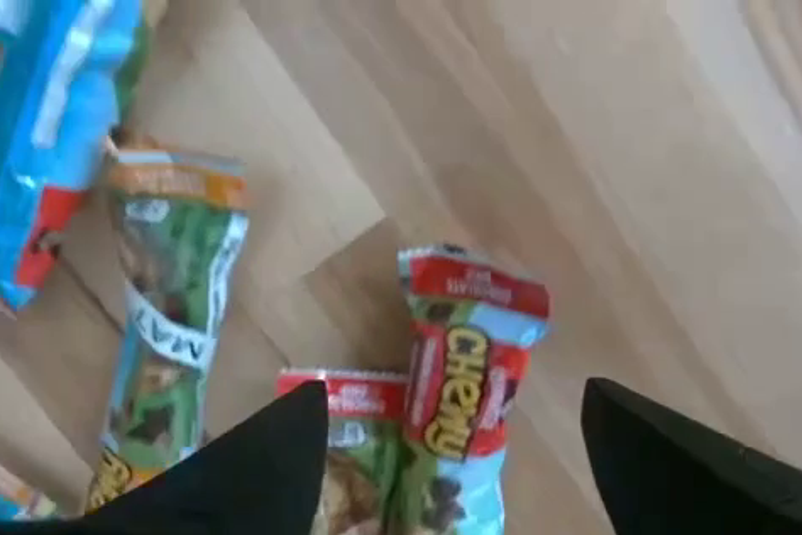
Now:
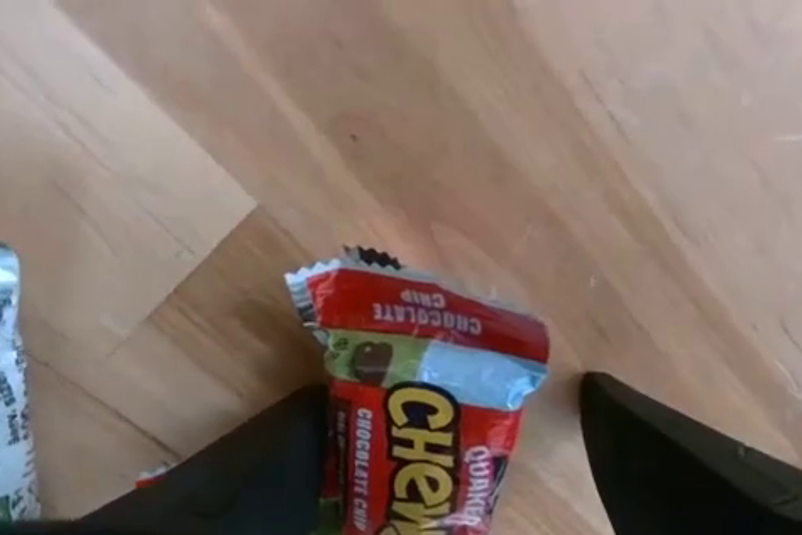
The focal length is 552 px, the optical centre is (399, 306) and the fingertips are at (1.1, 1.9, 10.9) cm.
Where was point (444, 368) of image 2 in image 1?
[485, 318]
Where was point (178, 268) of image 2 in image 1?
[330, 248]
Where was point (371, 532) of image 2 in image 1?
[422, 425]
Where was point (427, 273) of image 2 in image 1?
[483, 259]
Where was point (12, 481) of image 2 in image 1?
[205, 360]
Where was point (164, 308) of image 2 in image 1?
[315, 272]
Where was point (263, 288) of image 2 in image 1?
[377, 268]
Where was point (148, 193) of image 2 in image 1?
[324, 202]
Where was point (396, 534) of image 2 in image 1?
[438, 427]
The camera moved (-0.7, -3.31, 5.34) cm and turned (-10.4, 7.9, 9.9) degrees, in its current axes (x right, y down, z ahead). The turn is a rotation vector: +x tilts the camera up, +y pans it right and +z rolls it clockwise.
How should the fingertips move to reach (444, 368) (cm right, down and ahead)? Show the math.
In image 1: (485, 318)
Lens distortion: small
Without the rotation = (485, 318) rotated by (10.4, -7.9, -9.9) degrees = (401, 209)
Parallax in y = 209 − 368 = -159 px
Pixels from centre = 209 − 306 = -97 px
Depth = (focal length × move down − pixels from centre × move ahead) / parallax = (552 × (-3.31) − (-97) × 5.34) / (-159) = (-1827.12 − (-517.98)) / (-159) = -1309.14 / (-159) = 8.2 cm
Right of the camera = (x − centre x) × depth / focal length = (444 − 399) × 8.2 / 552 = 0.7 cm
Down from the camera = (y − centre y) × depth / focal length = (368 − 306) × 8.2 / 552 = 0.9 cm
From the fingertips = (right, down, depth) − fingertips = (0.7, 0.9, 8.2) − (1.1, 1.9, 10.9) = (-0.4, -1.0, -2.7) cm
Between the fingers? no
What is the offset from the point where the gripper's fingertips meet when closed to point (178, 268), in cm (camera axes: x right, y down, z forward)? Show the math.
In image 1: (330, 248)
Lens distortion: small
Without the rotation = (330, 248) rotated by (10.4, -7.9, -9.9) degrees = (228, 161)
Parallax in y = 161 − 268 = -107 px
Pixels from centre = 161 − 306 = -145 px
Depth = (focal length × move down − pixels from centre × move ahead) / parallax = (552 × (-3.31) − (-145) × 5.34) / (-107) = (-1827.12 − (-774.3)) / (-107) = -1052.82 / (-107) = 9.8 cm
Right of the camera = (x − centre x) × depth / focal length = (178 − 399) × 9.8 / 552 = -3.9 cm
Down from the camera = (y − centre y) × depth / focal length = (268 − 306) × 9.8 / 552 = -0.7 cm
From the fingertips = (right, down, depth) − fingertips = (-3.9, -0.7, 9.8) − (1.1, 1.9, 10.9) = (-5.0, -2.6, -1.1) cm
Between the fingers? no
